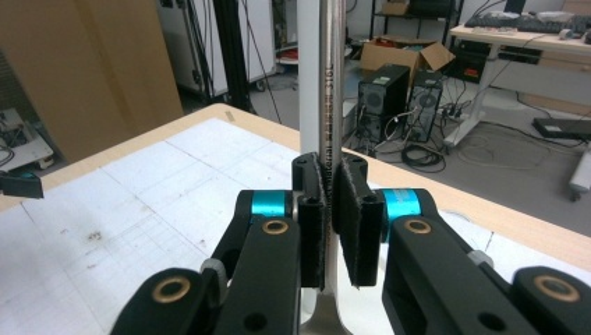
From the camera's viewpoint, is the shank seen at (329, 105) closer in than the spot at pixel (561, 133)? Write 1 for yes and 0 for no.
1
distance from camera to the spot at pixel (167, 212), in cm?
45.2 centimeters
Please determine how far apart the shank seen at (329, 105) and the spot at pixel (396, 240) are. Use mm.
48 millimeters
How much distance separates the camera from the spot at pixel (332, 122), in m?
0.099 meters
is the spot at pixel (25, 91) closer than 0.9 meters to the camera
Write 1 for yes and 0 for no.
0
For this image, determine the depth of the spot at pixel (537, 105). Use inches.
83.1 inches
